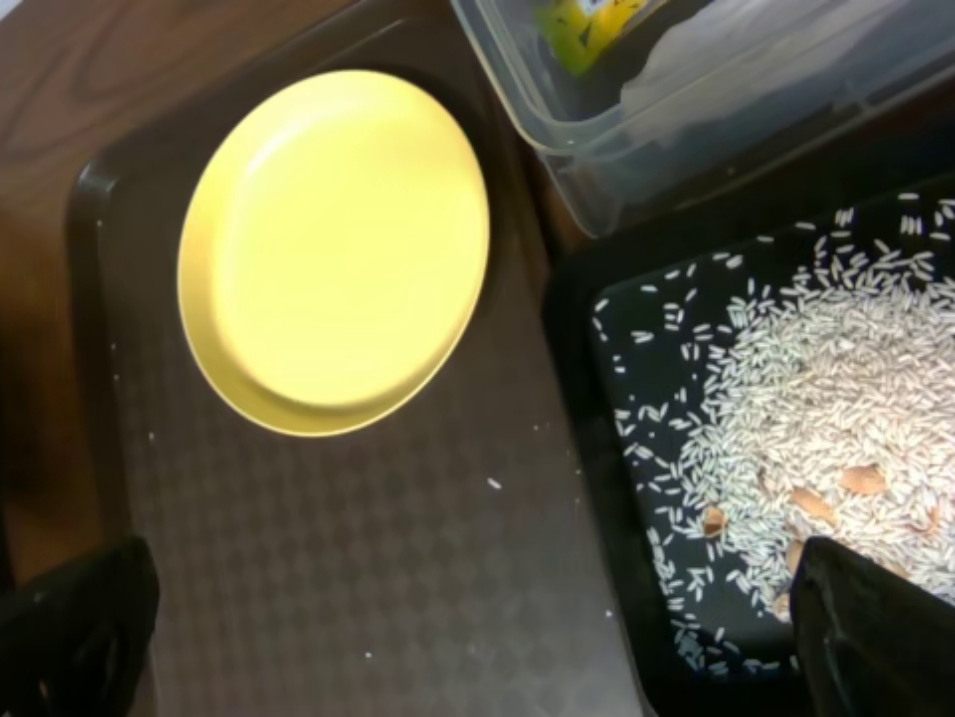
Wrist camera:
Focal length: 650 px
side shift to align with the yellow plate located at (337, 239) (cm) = left: 6.9
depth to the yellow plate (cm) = 33.6
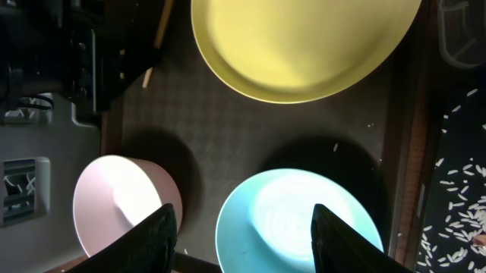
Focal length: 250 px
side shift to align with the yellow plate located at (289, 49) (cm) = right: 4.2
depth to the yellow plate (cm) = 21.5
